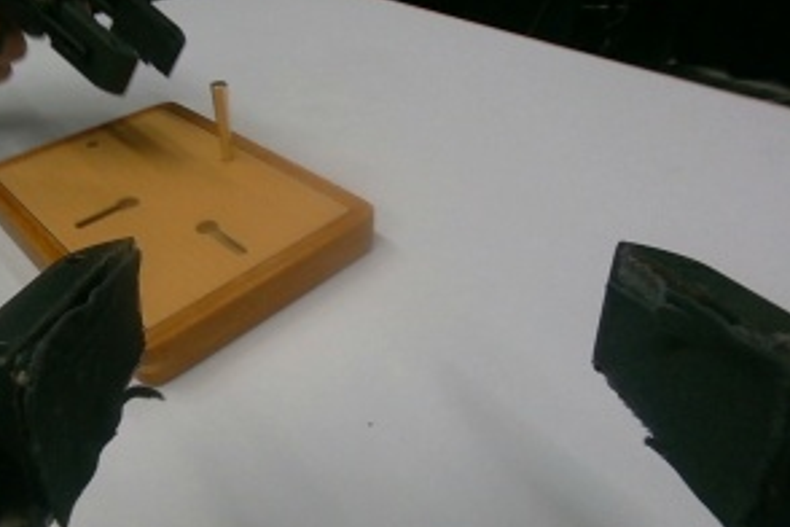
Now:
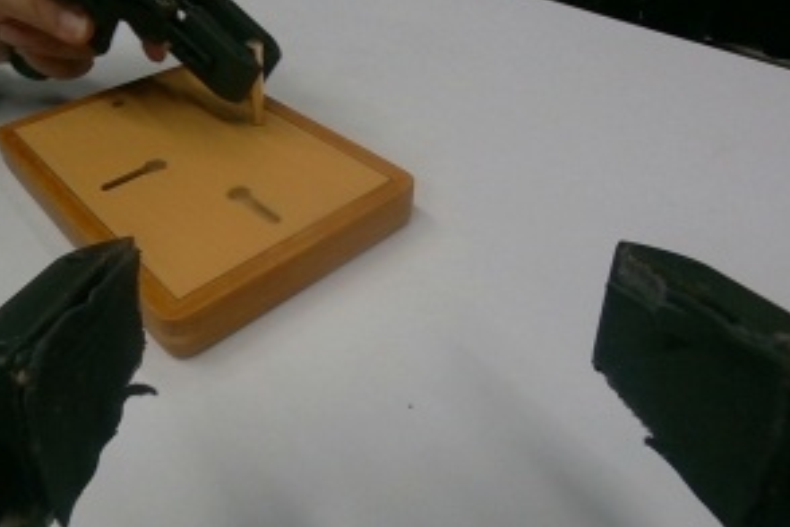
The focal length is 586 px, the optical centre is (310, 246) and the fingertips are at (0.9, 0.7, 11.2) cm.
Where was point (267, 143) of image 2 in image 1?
[233, 179]
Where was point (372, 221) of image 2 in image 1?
[334, 249]
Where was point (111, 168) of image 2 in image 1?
[85, 206]
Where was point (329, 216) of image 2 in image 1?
[292, 246]
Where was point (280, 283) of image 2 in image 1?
[247, 311]
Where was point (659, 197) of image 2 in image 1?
[612, 218]
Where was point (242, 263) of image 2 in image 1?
[210, 293]
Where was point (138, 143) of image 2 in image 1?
[110, 182]
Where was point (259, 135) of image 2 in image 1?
[226, 171]
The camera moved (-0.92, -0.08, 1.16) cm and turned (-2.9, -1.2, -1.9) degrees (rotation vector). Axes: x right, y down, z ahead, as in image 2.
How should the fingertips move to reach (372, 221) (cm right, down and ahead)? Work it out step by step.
Match in image 1: (334, 249)
Lens distortion: small
Without the rotation = (334, 249) rotated by (2.9, 1.2, 1.9) degrees = (347, 220)
Parallax in x = 347 − 372 = -25 px
Pixels from centre = 347 − 310 = 37 px
Depth = (focal length × move right − pixels from centre × move ahead) / parallax = (586 × (-0.92) − 37 × 1.16) / (-25) = (-539.12 − 42.92) / (-25) = -582.04 / (-25) = 23.3 cm
Right of the camera = (x − centre x) × depth / focal length = (372 − 310) × 23.3 / 586 = 2.5 cm
Down from the camera = (y − centre y) × depth / focal length = (221 − 246) × 23.3 / 586 = -1.0 cm
Offset = (right, down, depth) − fingertips = (2.5, -1.0, 23.3) − (0.9, 0.7, 11.2) = (1.6, -1.7, 12.1) cm
Between the fingers? no
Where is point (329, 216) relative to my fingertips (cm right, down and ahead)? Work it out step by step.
Match in image 1: (292, 246)
Lens distortion: small
Without the rotation = (292, 246) rotated by (2.9, 1.2, 1.9) degrees = (305, 216)
Parallax in x = 305 − 329 = -24 px
Pixels from centre = 305 − 310 = -5 px
Depth = (focal length × move right − pixels from centre × move ahead) / parallax = (586 × (-0.92) − (-5) × 1.16) / (-24) = (-539.12 − (-5.8)) / (-24) = -533.32 / (-24) = 22.2 cm
Right of the camera = (x − centre x) × depth / focal length = (329 − 310) × 22.2 / 586 = 0.7 cm
Down from the camera = (y − centre y) × depth / focal length = (216 − 246) × 22.2 / 586 = -1.1 cm
Offset = (right, down, depth) − fingertips = (0.7, -1.1, 22.2) − (0.9, 0.7, 11.2) = (-0.2, -1.8, 11.0) cm
Between the fingers? no
